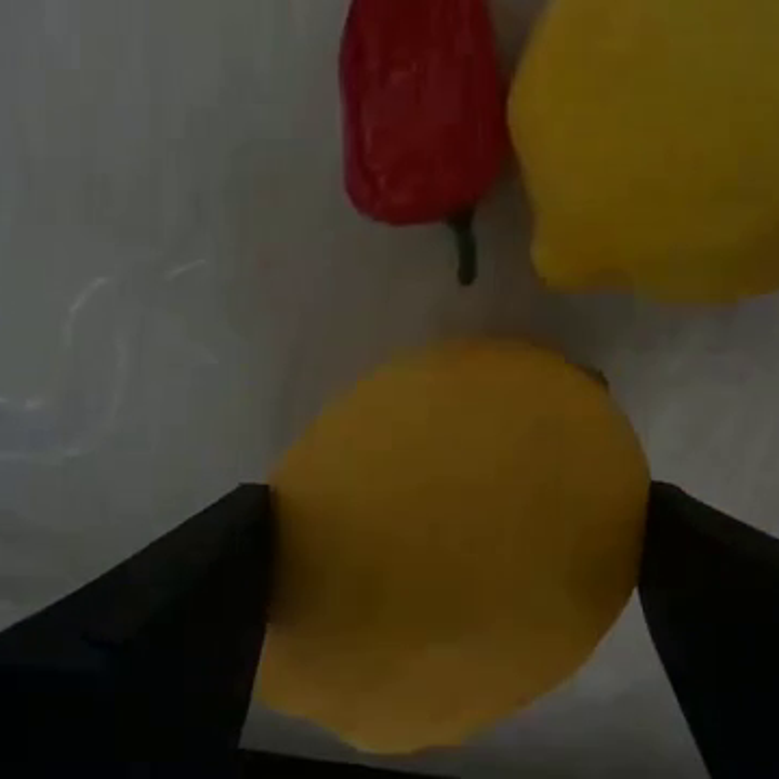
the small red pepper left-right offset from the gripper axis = 6 millimeters to the left
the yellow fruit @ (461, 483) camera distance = 96 millimeters
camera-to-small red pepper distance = 101 millimeters
